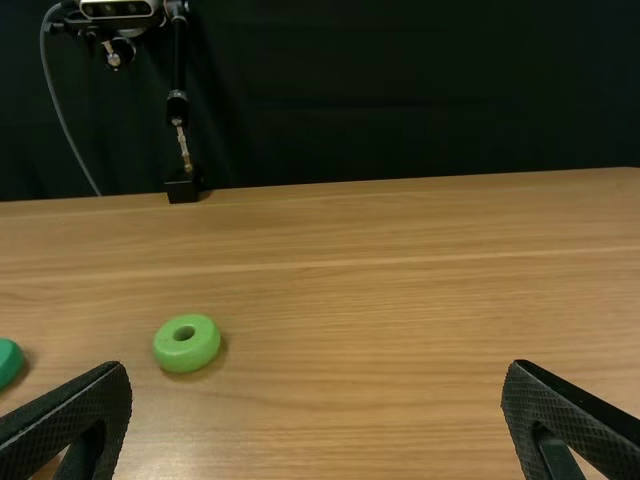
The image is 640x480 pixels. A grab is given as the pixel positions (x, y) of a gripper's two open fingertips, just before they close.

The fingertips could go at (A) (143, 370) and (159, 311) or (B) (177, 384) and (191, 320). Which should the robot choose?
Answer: B

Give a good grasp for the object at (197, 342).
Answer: [[143, 366], [232, 333]]

